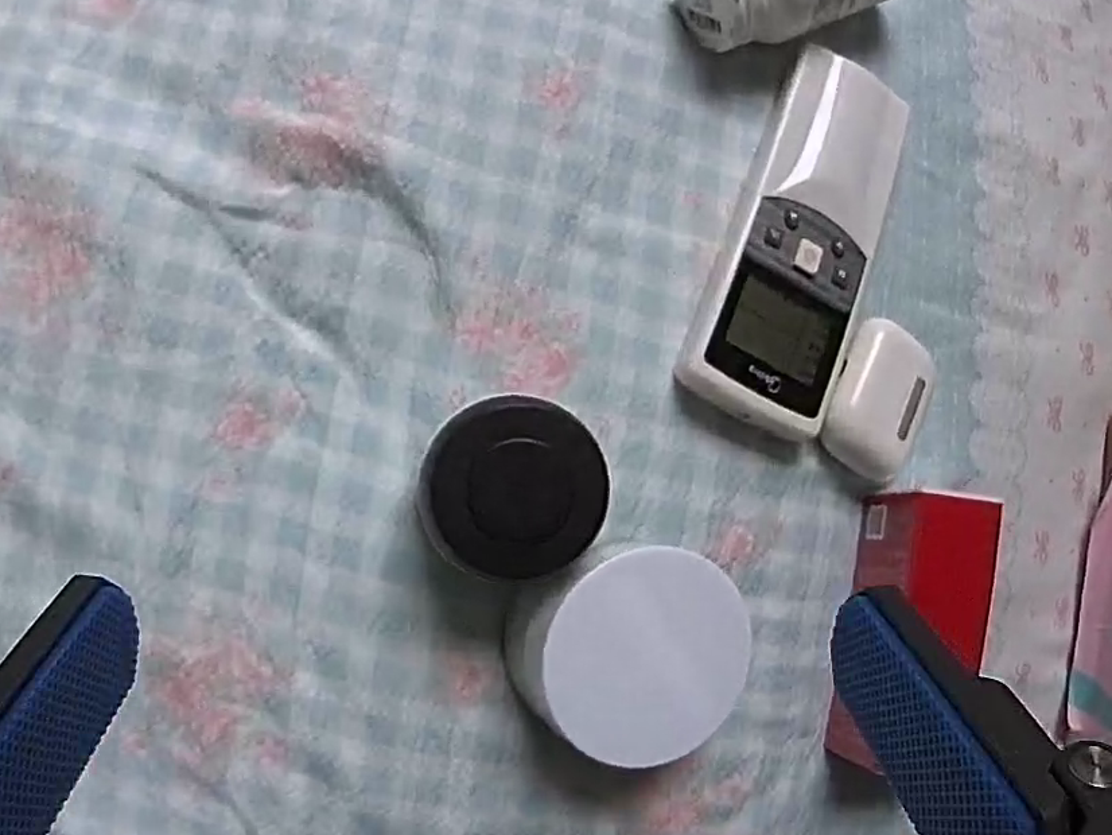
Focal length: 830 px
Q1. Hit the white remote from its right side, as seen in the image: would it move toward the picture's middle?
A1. yes

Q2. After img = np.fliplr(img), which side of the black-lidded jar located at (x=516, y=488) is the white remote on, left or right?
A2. left

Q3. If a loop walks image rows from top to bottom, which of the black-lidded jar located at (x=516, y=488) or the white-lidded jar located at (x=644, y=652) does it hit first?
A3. the black-lidded jar

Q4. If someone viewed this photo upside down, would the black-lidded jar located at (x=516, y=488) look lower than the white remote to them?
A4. no

